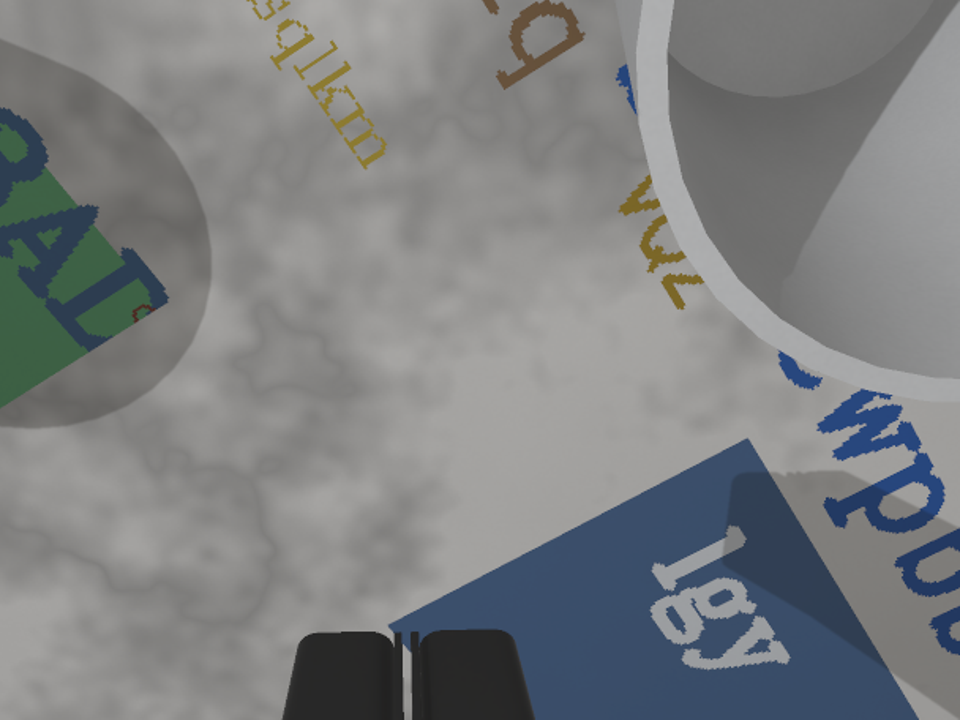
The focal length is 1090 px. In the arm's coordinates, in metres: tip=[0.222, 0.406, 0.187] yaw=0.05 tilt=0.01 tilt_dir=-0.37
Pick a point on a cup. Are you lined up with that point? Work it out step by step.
Cup: pixel (806, 103)
Spot straight below the gripper: (394, 311)
Error right in the picture ≈ 0.069 m
Error up in the picture ≈ 0.041 m
Picture right, in the arm's axes = (cos(yaw), sin(yaw)) = (cos(0.05), sin(0.05)) = (0.999, 0.050)
Picture up, in the arm's axes = (-sin(yaw), cos(yaw)) = (-0.050, 0.999)
Move = error right × picture right + error up × picture up = 0.069 × (0.999, 0.050) + 0.041 × (-0.050, 0.999) = (0.067, 0.044) m
Target = tip + move = (0.222, 0.406) + (0.067, 0.044) = (0.289, 0.450) m
Length of the move = √(0.067² + 0.044²) = 0.080 m
Lined up (within 0.02 m)? 0.080 ≥ 0.02, so no
